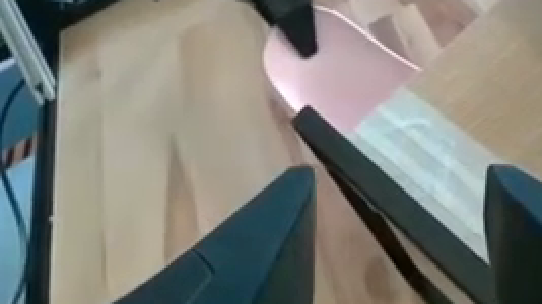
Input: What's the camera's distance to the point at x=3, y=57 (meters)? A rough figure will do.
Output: 0.81 m.
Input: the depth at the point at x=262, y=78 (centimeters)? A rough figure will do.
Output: 59 cm.
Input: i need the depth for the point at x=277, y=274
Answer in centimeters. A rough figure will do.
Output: 8 cm.
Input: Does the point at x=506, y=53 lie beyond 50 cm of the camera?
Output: Nope.
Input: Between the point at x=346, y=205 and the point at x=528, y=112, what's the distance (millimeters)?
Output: 218 mm.
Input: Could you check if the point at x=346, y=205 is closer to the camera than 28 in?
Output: Yep.
